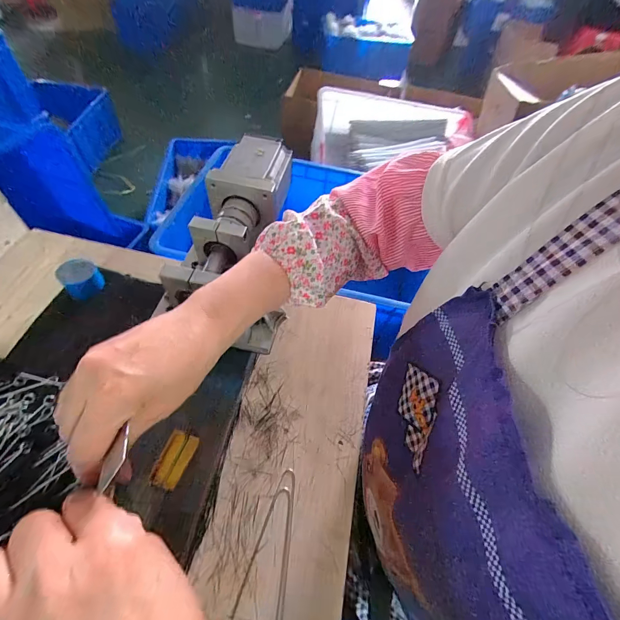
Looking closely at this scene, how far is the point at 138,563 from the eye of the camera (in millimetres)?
151

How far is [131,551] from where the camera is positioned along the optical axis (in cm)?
15.2

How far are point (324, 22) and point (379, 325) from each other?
2509 mm

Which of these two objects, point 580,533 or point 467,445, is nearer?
point 580,533

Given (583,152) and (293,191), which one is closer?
(583,152)

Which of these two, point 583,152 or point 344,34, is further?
point 344,34

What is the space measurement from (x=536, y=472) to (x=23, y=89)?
5.205ft

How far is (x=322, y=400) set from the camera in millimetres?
436

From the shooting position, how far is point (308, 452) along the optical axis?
39.7 cm

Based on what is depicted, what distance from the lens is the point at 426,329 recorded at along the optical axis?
0.863 feet

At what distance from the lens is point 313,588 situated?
1.071ft

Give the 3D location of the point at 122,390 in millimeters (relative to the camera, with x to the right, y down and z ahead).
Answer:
(-110, 47, 189)

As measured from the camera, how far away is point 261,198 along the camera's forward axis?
14.95 inches

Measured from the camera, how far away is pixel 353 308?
518 mm

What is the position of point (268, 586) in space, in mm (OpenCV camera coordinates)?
(-42, 279, 325)

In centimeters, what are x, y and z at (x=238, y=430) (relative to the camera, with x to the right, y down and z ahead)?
(-9.0, 15.1, 40.4)

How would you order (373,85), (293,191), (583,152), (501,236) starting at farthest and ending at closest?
(373,85), (293,191), (501,236), (583,152)

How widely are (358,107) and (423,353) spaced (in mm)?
1284

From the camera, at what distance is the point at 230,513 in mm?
355

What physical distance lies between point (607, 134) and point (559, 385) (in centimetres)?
14.0

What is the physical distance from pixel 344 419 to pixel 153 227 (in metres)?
1.14

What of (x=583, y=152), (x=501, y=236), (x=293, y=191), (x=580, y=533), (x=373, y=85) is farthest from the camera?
(x=373, y=85)

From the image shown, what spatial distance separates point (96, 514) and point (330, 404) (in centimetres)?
30.3
